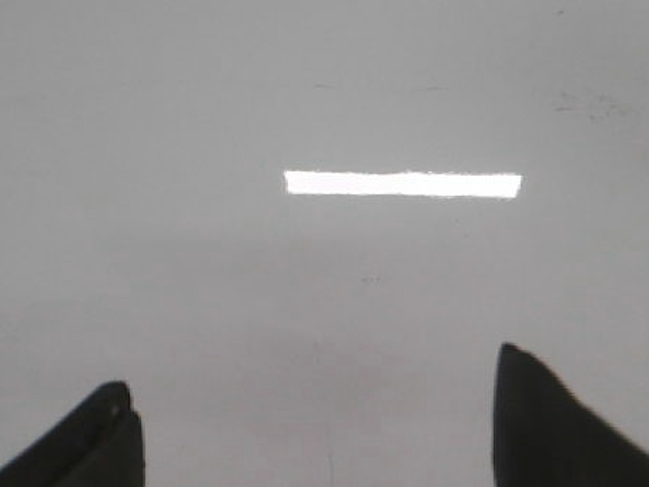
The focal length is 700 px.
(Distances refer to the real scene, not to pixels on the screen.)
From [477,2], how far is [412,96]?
5.6 centimetres

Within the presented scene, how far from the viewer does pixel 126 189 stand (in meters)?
0.362

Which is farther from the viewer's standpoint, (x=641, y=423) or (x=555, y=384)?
(x=641, y=423)

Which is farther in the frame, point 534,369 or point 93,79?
point 93,79

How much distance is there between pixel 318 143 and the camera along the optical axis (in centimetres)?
35.8

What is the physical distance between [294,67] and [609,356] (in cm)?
21.6

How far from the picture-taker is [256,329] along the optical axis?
36.4cm

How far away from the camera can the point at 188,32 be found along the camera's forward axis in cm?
35.7

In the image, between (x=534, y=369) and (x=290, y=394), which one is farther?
(x=290, y=394)

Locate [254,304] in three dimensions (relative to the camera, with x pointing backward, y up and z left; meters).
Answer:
(-0.363, -0.032, 0.036)

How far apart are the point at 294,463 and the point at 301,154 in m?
0.159

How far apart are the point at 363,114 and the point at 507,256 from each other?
10.2 cm

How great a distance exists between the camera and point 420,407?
1.191ft

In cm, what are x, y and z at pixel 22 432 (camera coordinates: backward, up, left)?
(-36.9, -9.9, 15.9)

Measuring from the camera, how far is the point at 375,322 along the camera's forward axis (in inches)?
14.24

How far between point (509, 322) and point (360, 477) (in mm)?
111

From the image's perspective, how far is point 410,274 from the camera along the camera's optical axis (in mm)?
360

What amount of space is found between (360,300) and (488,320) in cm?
6.6

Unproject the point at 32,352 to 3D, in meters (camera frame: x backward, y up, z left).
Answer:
(-0.367, -0.057, 0.153)

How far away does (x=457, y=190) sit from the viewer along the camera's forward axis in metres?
0.358

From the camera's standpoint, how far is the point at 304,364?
364 mm
